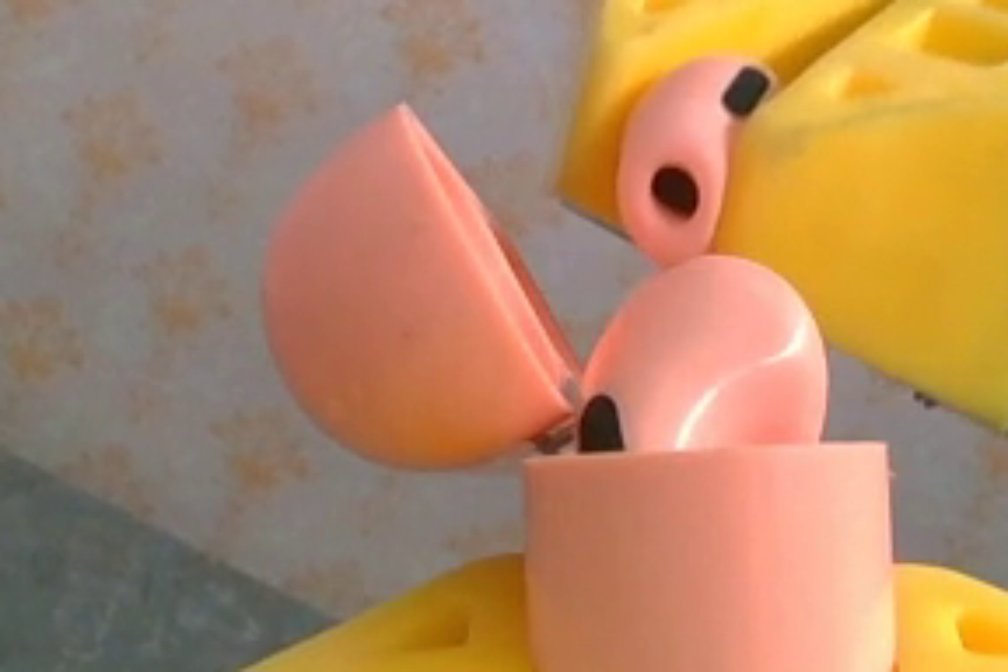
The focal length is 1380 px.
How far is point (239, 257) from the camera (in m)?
0.729
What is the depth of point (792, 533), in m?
0.074
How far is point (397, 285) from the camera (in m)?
0.100
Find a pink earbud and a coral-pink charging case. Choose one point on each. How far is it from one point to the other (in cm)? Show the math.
Pink earbud: at (673, 159), depth ≈ 11.4 cm
Coral-pink charging case: at (418, 344), depth ≈ 9.9 cm
Difference across the image ≈ 2.2 cm
Depth difference = 11.4 − 9.9 = 1.5 cm
Distance = √(difference across the image² + depth difference²) = √(2.2² + 1.5²) = 2.7 cm
